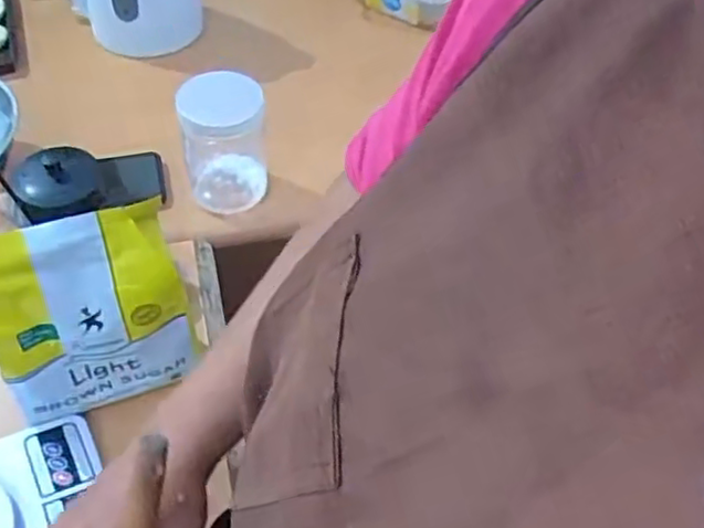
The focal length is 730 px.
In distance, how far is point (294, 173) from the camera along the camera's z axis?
99.9cm

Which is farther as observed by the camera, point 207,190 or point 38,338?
point 207,190

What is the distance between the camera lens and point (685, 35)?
20.4 cm

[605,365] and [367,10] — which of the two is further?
[367,10]

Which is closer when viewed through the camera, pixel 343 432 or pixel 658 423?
pixel 658 423

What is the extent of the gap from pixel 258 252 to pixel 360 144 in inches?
15.15

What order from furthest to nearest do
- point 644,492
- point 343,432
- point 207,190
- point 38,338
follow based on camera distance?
point 207,190
point 38,338
point 343,432
point 644,492

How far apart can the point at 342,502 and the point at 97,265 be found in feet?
1.275

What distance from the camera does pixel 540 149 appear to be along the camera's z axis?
0.221 meters

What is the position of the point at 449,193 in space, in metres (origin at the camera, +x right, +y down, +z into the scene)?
(0.031, -0.023, 0.239)

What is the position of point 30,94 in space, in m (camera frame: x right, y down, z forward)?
(-0.430, -0.227, 0.962)

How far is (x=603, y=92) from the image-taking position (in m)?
0.216

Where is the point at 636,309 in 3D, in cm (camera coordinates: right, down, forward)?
(7.2, 1.2, 19.1)

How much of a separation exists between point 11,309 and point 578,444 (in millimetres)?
476

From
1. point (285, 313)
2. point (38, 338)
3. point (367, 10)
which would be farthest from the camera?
point (367, 10)

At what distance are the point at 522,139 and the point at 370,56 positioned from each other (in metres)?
0.863

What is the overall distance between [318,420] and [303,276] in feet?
0.267

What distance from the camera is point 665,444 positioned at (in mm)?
180

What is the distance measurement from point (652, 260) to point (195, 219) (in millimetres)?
668

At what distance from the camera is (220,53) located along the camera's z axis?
1010 mm

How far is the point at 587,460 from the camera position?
191 millimetres

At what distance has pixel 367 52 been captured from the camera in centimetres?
105.0

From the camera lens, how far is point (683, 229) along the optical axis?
187mm
